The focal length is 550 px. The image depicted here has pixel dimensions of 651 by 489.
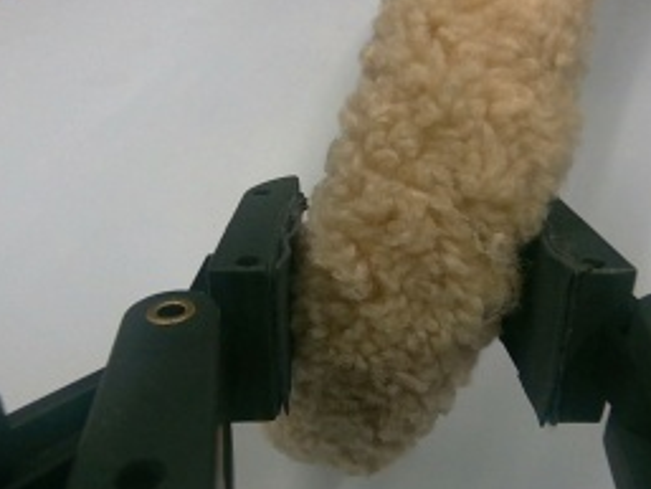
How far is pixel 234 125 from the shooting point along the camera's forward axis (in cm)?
26.0

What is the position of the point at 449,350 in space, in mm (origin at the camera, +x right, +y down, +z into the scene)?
(21, 18, 92)

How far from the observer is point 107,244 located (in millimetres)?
216

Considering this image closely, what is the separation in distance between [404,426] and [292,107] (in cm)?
19.8

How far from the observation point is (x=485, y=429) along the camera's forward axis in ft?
0.512

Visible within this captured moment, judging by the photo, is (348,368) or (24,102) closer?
(348,368)

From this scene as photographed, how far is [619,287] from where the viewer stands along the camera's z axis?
78 millimetres

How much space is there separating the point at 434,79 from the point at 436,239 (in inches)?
1.04

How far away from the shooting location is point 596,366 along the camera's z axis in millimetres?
82

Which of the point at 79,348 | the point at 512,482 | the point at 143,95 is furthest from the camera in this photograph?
the point at 143,95

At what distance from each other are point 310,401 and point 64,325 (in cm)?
12.8

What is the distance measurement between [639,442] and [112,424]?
0.067 m

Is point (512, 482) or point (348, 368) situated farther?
point (512, 482)

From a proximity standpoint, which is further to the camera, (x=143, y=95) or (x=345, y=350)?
(x=143, y=95)

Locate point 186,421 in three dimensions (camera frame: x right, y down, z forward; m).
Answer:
(-0.015, 0.019, 0.060)

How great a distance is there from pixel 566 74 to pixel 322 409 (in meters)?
0.071

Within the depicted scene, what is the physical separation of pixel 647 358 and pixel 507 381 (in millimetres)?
100

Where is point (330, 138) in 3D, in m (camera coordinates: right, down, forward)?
(0.003, -0.048, 0.248)

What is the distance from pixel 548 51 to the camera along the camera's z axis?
8.8 cm

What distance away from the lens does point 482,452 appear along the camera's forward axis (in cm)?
15.2

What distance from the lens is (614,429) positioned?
0.257ft

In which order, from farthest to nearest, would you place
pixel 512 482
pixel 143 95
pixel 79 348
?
1. pixel 143 95
2. pixel 79 348
3. pixel 512 482

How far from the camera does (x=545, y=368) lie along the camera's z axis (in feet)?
0.282
